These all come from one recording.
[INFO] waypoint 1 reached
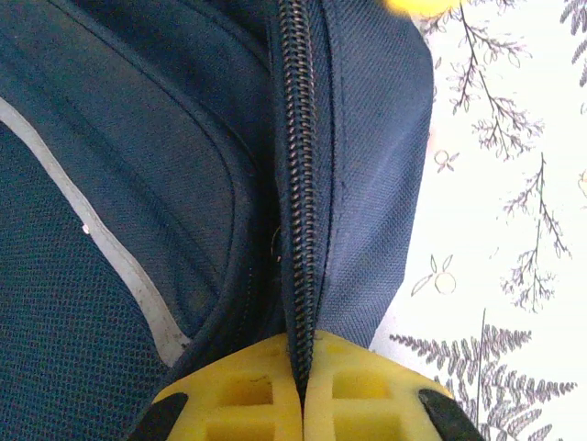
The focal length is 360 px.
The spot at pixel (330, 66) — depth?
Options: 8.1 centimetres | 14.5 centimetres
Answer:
8.1 centimetres
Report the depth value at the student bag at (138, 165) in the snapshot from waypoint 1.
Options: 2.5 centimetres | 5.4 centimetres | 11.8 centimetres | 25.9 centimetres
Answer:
11.8 centimetres
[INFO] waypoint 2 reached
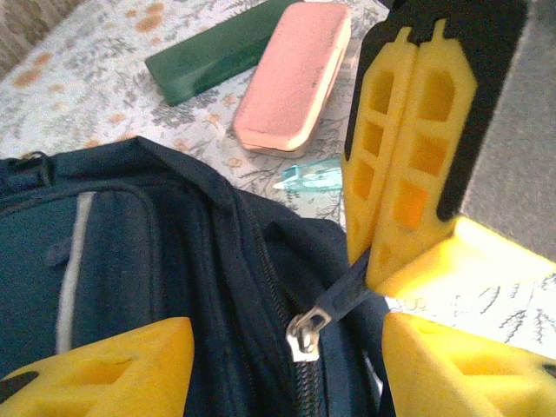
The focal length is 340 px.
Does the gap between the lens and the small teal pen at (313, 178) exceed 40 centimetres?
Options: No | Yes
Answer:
No
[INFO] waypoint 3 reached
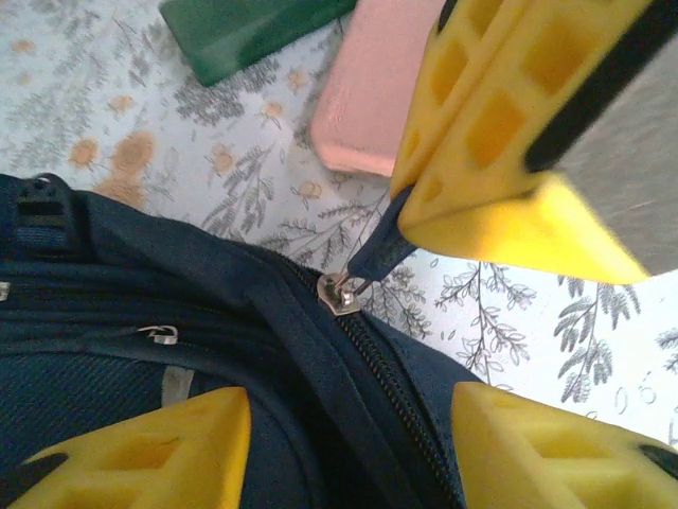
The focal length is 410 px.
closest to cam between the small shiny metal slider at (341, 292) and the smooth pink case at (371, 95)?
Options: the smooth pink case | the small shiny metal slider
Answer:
the small shiny metal slider
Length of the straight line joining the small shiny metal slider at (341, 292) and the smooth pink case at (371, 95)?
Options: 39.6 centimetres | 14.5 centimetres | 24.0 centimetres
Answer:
14.5 centimetres
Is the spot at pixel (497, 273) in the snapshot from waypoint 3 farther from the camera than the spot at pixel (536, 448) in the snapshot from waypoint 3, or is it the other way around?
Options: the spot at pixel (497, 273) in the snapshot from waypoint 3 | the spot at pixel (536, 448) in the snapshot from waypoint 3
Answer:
the spot at pixel (497, 273) in the snapshot from waypoint 3
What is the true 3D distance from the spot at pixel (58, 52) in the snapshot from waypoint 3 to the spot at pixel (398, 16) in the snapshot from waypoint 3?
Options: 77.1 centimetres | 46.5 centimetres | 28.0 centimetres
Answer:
28.0 centimetres
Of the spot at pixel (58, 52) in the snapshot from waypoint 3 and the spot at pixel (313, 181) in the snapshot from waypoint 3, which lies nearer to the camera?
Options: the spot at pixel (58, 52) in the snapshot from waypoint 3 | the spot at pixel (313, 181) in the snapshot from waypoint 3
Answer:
the spot at pixel (313, 181) in the snapshot from waypoint 3
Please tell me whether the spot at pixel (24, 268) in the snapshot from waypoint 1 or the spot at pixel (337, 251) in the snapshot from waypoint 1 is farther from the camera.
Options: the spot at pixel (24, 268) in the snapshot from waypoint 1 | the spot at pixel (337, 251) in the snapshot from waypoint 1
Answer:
the spot at pixel (24, 268) in the snapshot from waypoint 1
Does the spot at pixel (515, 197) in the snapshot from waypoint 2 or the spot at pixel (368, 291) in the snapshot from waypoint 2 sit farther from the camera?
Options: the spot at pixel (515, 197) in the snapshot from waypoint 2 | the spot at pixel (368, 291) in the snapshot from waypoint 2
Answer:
the spot at pixel (368, 291) in the snapshot from waypoint 2
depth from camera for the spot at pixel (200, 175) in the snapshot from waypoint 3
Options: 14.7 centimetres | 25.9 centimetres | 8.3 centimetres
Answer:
25.9 centimetres
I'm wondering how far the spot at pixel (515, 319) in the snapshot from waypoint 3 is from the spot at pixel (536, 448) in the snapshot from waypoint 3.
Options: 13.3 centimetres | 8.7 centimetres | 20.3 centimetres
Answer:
13.3 centimetres
